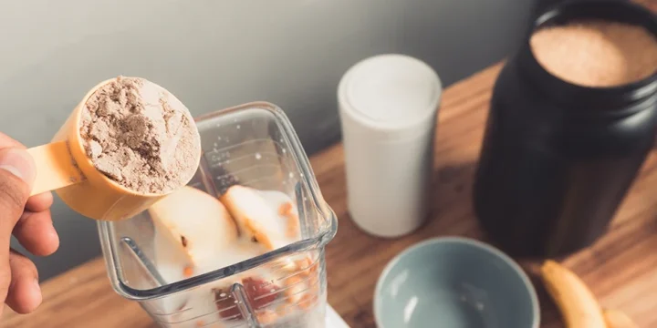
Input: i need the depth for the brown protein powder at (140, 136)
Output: 17.8 inches, roughly.
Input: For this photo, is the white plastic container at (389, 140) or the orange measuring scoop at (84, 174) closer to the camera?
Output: The orange measuring scoop, it seems.
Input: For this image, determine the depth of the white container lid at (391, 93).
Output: 24.6 inches or so.
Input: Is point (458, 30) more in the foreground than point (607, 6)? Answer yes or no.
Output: no
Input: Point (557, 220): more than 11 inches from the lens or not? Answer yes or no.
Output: yes
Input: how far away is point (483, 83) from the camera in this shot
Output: Somewhere near 30.8 inches.
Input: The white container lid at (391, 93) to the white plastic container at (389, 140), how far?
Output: About 1.5 inches, straight-line.
